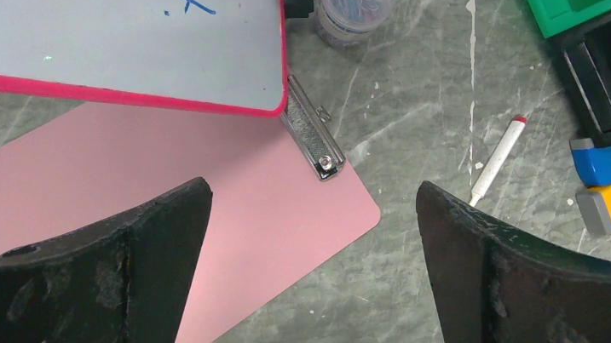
Query: From the camera's view, does the white marker at (517, 125) add to the count of things on the gripper's left side?
A: yes
B: no
Result: B
Query: If the robot kept only the right half of the image, would the white marker at (517, 125) still be visible?
A: yes
B: no
Result: A
